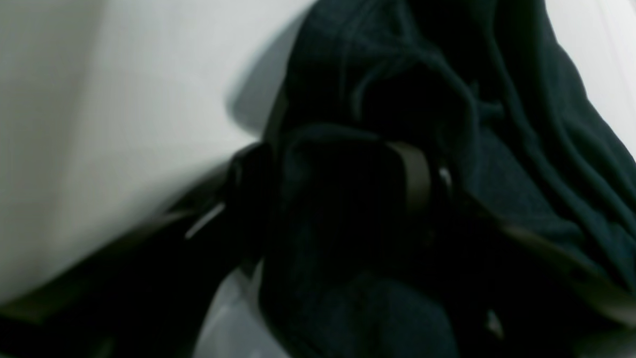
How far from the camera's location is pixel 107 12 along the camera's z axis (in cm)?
10.2

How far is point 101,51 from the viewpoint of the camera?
10.0 centimetres

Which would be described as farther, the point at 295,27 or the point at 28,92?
the point at 295,27

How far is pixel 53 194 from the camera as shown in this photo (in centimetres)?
9.0

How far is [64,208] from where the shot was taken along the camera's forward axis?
3.58 inches

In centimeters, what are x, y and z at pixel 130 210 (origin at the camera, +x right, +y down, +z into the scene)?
(-6.1, 1.0, 9.7)

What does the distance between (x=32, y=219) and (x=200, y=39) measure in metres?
0.08

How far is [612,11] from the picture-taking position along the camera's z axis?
272mm

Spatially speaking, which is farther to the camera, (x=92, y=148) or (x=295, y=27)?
(x=295, y=27)

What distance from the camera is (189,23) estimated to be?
4.42 inches

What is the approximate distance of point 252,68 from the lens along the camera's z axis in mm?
119

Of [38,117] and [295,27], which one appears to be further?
[295,27]

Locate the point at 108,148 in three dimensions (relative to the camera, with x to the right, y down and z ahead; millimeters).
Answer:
(-68, -10, 97)

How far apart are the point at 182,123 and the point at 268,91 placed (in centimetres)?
3.5

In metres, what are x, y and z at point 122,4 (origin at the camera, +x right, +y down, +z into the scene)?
(-0.069, -0.062, 0.104)

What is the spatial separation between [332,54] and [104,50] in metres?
0.08

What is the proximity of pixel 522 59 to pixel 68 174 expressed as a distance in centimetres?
22.1

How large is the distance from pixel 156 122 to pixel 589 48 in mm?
335

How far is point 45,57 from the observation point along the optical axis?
93 mm

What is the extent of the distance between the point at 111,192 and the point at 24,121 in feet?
0.10

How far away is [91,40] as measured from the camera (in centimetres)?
9.9
